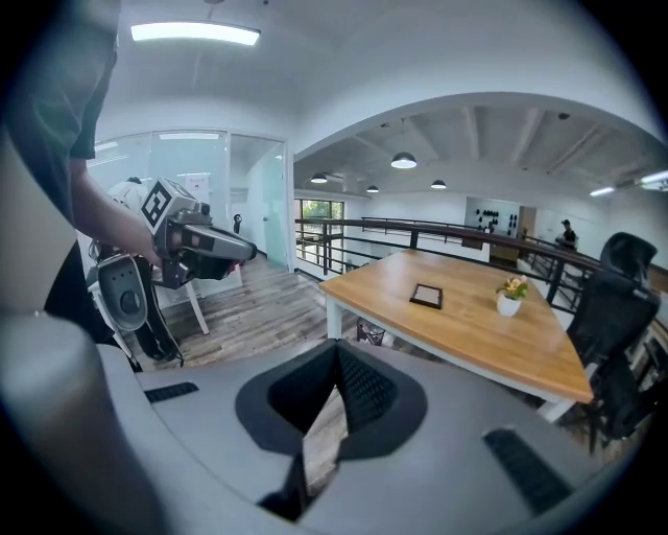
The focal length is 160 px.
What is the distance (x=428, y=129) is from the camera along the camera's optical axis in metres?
2.89

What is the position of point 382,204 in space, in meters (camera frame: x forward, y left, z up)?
(6.719, -2.139, 2.633)

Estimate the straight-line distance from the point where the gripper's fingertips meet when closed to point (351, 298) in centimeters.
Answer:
46.8

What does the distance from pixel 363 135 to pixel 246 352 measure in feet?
16.75

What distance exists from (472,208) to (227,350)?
26.007 ft

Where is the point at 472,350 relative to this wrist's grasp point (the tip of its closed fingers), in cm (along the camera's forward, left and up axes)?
(18.6, -35.5, -17.0)

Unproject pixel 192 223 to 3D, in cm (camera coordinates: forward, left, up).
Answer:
(18.6, 21.5, 5.9)

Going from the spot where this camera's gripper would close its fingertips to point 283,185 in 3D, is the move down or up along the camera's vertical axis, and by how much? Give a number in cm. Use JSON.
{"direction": "up", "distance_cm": 138.5}

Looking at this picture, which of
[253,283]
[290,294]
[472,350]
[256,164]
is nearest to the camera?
[472,350]

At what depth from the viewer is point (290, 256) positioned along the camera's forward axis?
9.455ft

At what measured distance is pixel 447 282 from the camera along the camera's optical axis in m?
0.67

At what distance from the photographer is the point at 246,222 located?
3.81 metres

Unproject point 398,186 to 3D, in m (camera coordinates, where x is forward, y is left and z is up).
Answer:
(5.747, -2.539, 3.065)

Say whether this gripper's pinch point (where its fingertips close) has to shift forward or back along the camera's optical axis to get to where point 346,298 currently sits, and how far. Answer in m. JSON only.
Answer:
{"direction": "forward", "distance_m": 0.462}

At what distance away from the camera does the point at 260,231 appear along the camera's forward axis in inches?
137.18

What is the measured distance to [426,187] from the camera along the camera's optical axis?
5.12 metres

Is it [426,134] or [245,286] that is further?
[426,134]

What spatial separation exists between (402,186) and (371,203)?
174.5 centimetres

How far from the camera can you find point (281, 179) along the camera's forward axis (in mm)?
2491

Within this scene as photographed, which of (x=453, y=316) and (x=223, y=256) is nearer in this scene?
(x=223, y=256)

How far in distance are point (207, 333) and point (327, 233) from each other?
199.7 cm

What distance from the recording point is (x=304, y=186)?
4.90 metres

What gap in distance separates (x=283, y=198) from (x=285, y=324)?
2087 mm

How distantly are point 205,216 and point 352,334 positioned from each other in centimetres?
143.2

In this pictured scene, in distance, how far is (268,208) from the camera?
2983 millimetres

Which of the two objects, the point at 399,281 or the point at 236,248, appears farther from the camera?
the point at 399,281

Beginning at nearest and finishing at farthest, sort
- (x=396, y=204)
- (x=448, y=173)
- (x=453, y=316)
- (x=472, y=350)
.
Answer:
1. (x=472, y=350)
2. (x=453, y=316)
3. (x=448, y=173)
4. (x=396, y=204)
